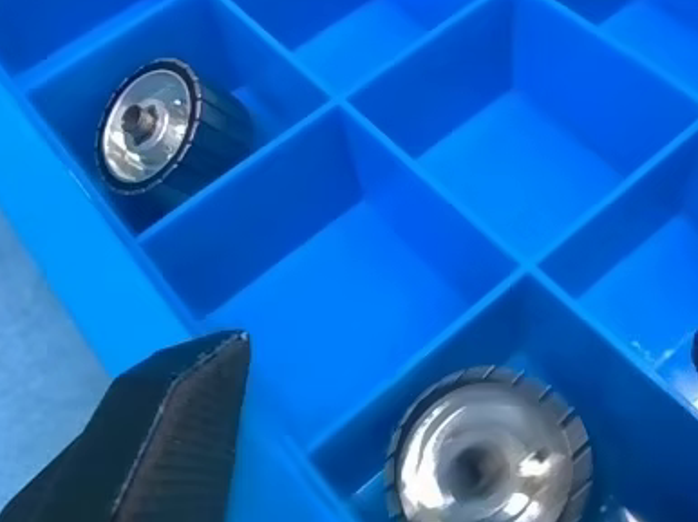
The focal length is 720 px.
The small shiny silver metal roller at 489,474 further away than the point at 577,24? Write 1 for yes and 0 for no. 0
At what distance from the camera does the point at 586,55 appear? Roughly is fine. 15 cm, roughly.
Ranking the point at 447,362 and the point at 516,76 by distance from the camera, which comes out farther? The point at 516,76 is more distant.
